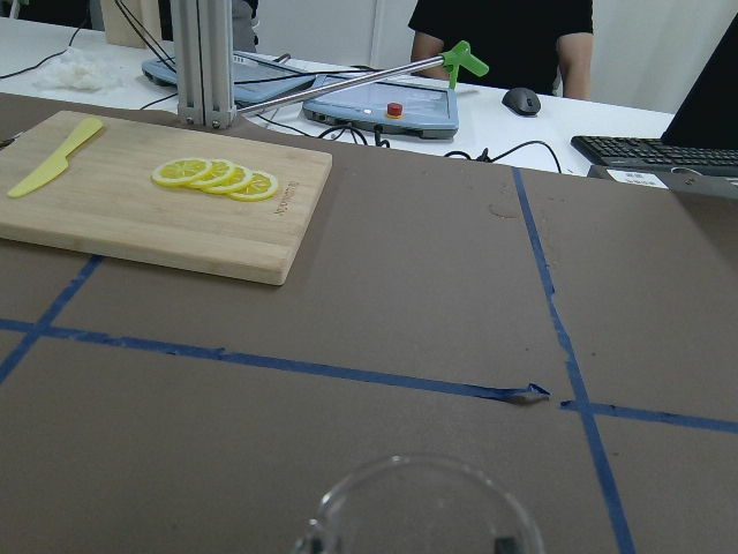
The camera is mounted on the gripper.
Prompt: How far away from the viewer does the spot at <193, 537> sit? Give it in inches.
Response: 11.0 in, roughly.

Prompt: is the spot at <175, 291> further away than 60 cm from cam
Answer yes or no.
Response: no

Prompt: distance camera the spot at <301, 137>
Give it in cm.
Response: It's 68.9 cm away.

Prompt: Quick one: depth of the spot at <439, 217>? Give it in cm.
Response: It's roughly 57.4 cm from the lens.

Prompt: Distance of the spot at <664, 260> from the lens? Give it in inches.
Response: About 22.1 in.

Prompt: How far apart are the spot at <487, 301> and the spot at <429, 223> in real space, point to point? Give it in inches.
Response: About 5.1 in apart.

